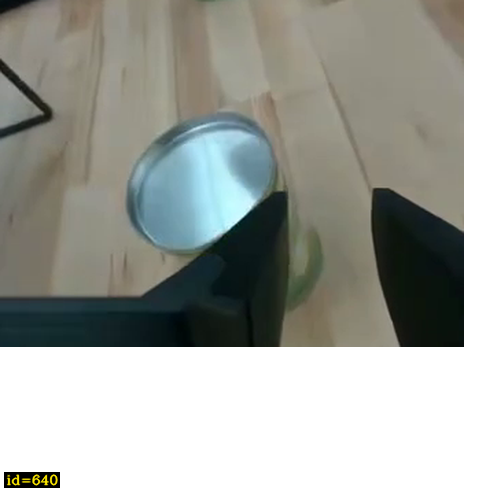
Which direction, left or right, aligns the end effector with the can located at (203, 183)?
left
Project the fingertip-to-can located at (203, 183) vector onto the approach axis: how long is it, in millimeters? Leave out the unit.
71
